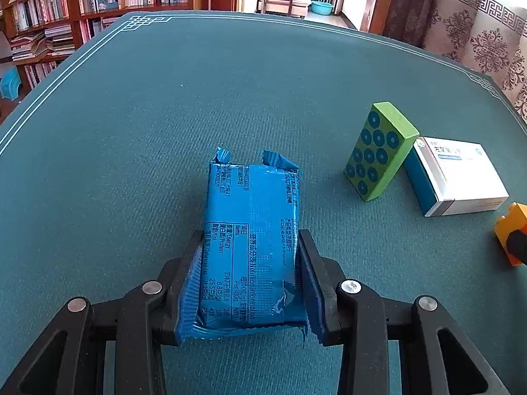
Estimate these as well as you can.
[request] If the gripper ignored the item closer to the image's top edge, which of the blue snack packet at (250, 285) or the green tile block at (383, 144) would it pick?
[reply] the blue snack packet
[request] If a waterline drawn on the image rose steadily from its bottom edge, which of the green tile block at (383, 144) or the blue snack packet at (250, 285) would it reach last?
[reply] the green tile block
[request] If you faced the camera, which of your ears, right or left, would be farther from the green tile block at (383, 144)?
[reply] right
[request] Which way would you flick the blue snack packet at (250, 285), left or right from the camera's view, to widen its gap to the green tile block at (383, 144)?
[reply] left
